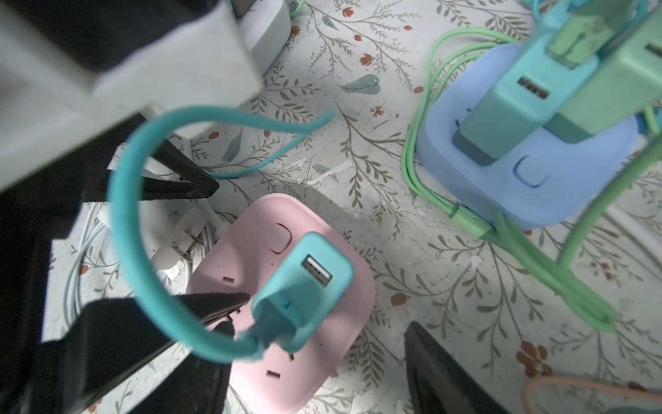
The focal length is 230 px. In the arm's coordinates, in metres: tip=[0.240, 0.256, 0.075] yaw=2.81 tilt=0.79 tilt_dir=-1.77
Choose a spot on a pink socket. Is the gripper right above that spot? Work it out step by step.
Pink socket: at (307, 357)
Going straight down, the gripper lands at: (317, 334)
Offset right in the picture ≈ -0.011 m
Offset up in the picture ≈ -0.018 m
Picture right, in the arm's axes = (cos(yaw), sin(yaw)) = (cos(2.81), sin(2.81)) = (-0.946, 0.326)
Picture up, in the arm's axes = (-sin(yaw), cos(yaw)) = (-0.326, -0.946)
Move = offset right · picture right + offset up · picture up = -0.011 · (-0.946, 0.326) + (-0.018) · (-0.326, -0.946) = (0.016, 0.013) m
Goal = tip + move = (0.240, 0.256) + (0.016, 0.013) = (0.256, 0.269) m
Length of the move = √(0.016² + 0.013²) = 0.021 m
Lined up (within 0.02 m)? 0.021 ≥ 0.02, so no
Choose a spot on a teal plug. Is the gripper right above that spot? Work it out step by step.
Teal plug: at (307, 283)
Going straight down, the gripper lands at: (317, 334)
Offset right in the picture ≈ -0.002 m
Offset up in the picture ≈ 0.018 m
Picture right, in the arm's axes = (cos(yaw), sin(yaw)) = (cos(2.81), sin(2.81)) = (-0.946, 0.326)
Picture up, in the arm's axes = (-sin(yaw), cos(yaw)) = (-0.326, -0.946)
Move = offset right · picture right + offset up · picture up = -0.002 · (-0.946, 0.326) + 0.018 · (-0.326, -0.946) = (-0.004, -0.018) m
Goal = tip + move = (0.240, 0.256) + (-0.004, -0.018) = (0.236, 0.238) m
Length of the move = √((-0.004)² + (-0.018)²) = 0.018 m
Lined up (within 0.02 m)? 0.018 < 0.02, so yes
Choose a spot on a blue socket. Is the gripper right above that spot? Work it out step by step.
Blue socket: at (537, 180)
Going straight down, the gripper lands at: (317, 334)
Offset right in the picture ≈ 0.120 m
Offset up in the picture ≈ 0.069 m
Picture right, in the arm's axes = (cos(yaw), sin(yaw)) = (cos(2.81), sin(2.81)) = (-0.946, 0.326)
Picture up, in the arm's axes = (-sin(yaw), cos(yaw)) = (-0.326, -0.946)
Move = offset right · picture right + offset up · picture up = 0.120 · (-0.946, 0.326) + 0.069 · (-0.326, -0.946) = (-0.136, -0.026) m
Goal = tip + move = (0.240, 0.256) + (-0.136, -0.026) = (0.104, 0.230) m
Length of the move = √((-0.136)² + (-0.026)²) = 0.138 m
Lined up (within 0.02 m)? 0.138 ≥ 0.02, so no
